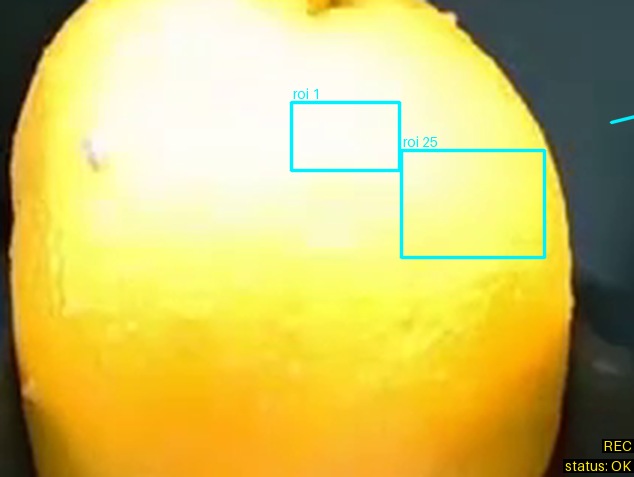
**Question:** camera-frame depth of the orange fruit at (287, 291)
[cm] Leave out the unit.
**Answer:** 7.3

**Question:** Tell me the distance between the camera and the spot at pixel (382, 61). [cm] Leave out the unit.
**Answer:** 7.9

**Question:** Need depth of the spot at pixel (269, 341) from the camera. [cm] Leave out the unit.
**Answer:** 7.3

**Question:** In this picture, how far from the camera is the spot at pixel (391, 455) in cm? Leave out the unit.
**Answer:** 7.8

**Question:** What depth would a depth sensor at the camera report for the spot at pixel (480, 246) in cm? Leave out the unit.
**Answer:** 7.8

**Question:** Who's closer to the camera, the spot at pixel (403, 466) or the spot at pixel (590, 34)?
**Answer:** spot at pixel (403, 466)

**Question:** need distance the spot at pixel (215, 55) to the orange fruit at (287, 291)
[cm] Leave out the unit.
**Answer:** 2.0

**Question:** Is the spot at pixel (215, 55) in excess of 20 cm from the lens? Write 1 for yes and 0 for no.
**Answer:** 0

